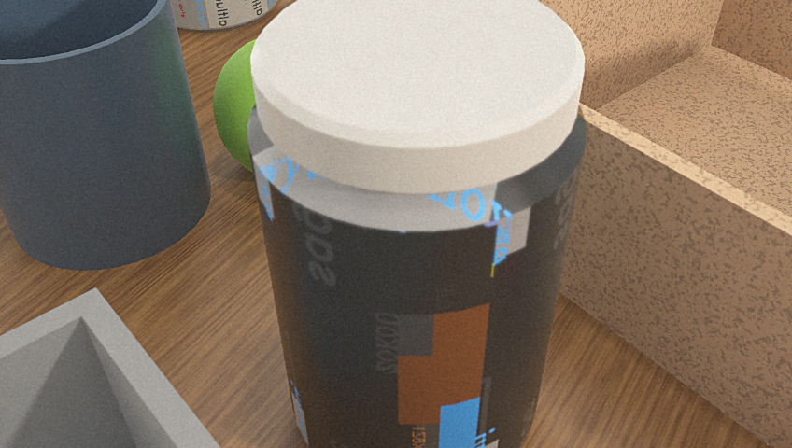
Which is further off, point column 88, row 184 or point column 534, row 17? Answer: Point column 88, row 184.
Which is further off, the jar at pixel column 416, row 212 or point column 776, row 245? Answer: Point column 776, row 245.
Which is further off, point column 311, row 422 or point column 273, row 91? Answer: Point column 311, row 422.
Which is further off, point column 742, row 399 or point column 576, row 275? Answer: Point column 576, row 275.
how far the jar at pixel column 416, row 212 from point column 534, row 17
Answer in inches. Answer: Approximately 2.2 inches.
